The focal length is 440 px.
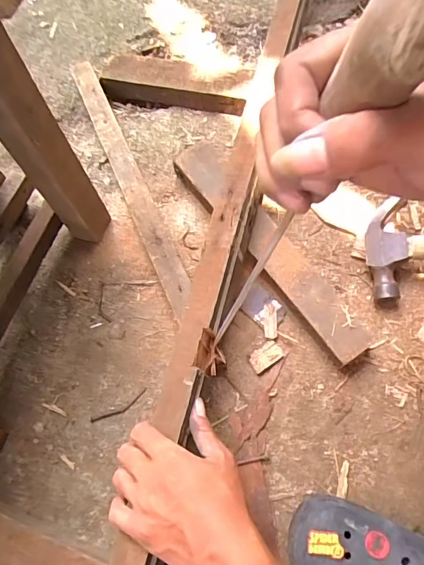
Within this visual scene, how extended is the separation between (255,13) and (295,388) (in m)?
0.643

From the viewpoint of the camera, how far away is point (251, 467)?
1.549 ft

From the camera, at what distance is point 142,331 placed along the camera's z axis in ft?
1.760

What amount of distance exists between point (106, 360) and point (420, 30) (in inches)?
18.97

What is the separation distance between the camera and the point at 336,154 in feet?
0.528

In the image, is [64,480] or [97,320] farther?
[97,320]

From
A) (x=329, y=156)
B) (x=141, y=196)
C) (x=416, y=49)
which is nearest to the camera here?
(x=416, y=49)

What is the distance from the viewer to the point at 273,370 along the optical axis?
50.1 cm

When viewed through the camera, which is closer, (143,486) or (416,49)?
(416,49)

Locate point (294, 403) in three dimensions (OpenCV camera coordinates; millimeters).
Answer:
(93, 136, 490)

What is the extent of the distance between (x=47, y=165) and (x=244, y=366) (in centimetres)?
30.7

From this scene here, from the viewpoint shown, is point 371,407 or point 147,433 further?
point 371,407

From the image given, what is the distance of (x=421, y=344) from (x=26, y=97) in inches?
19.28

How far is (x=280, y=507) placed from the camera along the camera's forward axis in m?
0.454

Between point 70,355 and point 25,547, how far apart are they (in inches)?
7.90

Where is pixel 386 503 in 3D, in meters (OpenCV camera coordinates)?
(0.178, 0.225, 0.444)

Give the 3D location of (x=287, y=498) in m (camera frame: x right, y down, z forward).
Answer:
(0.079, 0.224, 0.454)

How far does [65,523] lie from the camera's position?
0.460 m

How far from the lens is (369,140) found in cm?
15.4

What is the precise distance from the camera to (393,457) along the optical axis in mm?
460

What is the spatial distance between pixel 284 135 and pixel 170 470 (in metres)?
0.288

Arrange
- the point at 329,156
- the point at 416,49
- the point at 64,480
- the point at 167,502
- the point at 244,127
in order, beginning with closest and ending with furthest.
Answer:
the point at 416,49 < the point at 329,156 < the point at 167,502 < the point at 64,480 < the point at 244,127

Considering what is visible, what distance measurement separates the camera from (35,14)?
782mm
